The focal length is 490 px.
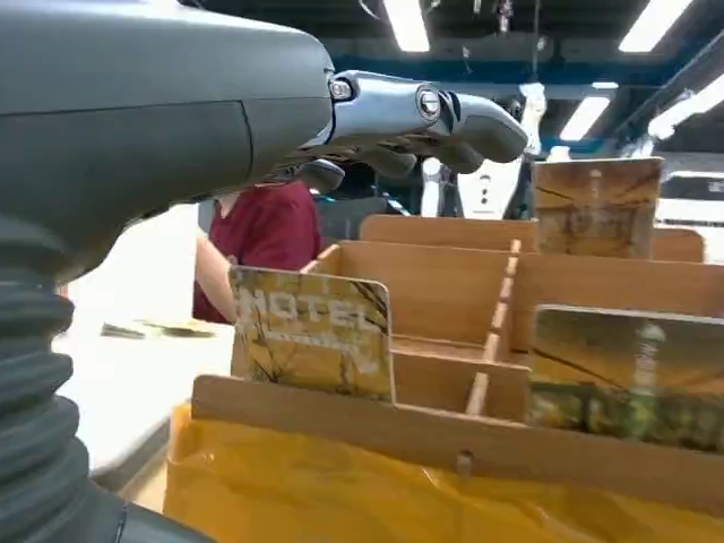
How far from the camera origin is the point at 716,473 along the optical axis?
11.1cm

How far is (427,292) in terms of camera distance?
255mm

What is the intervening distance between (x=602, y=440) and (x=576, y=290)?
0.124m

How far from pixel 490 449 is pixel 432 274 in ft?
0.431

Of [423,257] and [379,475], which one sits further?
[423,257]

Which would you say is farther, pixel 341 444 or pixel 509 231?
pixel 509 231

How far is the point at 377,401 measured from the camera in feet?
0.473

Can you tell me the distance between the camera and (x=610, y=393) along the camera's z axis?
0.116 meters

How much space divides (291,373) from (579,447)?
87mm

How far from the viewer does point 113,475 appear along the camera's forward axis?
0.673 feet

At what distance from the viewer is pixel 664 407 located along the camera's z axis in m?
0.113

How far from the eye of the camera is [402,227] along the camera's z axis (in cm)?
28.8

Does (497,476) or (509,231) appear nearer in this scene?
(497,476)

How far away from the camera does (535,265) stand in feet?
0.774

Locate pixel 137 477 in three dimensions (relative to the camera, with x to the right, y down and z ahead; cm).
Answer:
(-9.9, 9.1, 22.1)

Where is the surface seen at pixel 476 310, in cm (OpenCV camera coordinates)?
(5.9, 2.0, 24.7)

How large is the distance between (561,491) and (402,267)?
151 millimetres

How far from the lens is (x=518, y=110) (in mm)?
2238

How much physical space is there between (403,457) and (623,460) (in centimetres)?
5.8

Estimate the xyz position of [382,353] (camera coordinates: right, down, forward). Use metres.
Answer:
(0.006, 0.023, 0.140)
